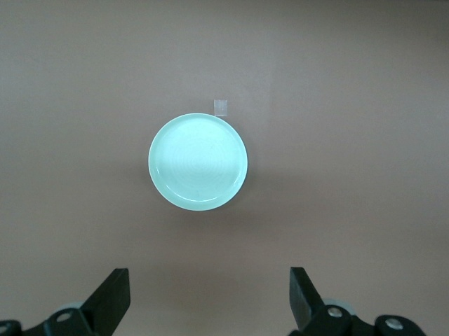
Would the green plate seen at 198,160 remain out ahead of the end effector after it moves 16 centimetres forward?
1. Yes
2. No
1. Yes
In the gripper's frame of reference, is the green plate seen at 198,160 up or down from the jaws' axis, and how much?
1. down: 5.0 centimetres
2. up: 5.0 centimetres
2. up: 5.0 centimetres
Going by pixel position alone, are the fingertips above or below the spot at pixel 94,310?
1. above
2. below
1. above
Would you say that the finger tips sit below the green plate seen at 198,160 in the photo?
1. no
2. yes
2. yes
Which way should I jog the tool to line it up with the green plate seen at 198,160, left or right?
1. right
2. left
2. left
